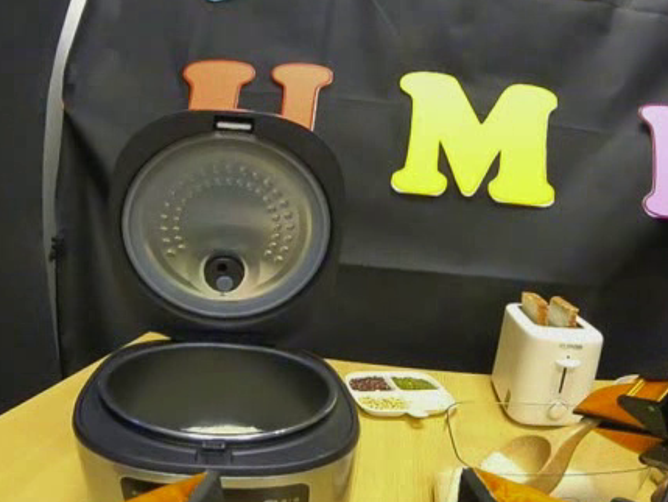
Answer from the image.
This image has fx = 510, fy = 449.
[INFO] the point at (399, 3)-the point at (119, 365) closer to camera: the point at (119, 365)
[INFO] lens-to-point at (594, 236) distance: 98.4 cm
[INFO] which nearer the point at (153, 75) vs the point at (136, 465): the point at (136, 465)
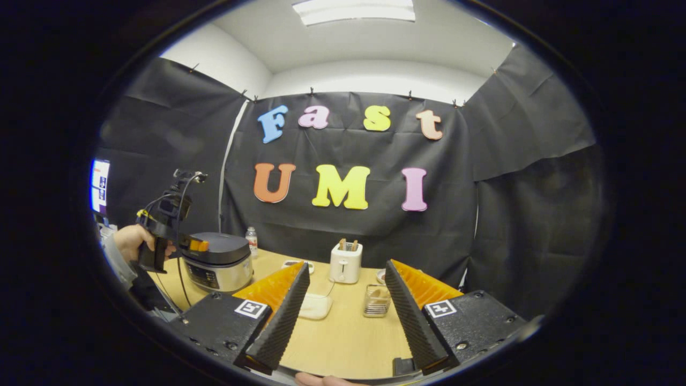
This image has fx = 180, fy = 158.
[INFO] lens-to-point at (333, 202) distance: 109.9 cm
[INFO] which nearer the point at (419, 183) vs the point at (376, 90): the point at (419, 183)
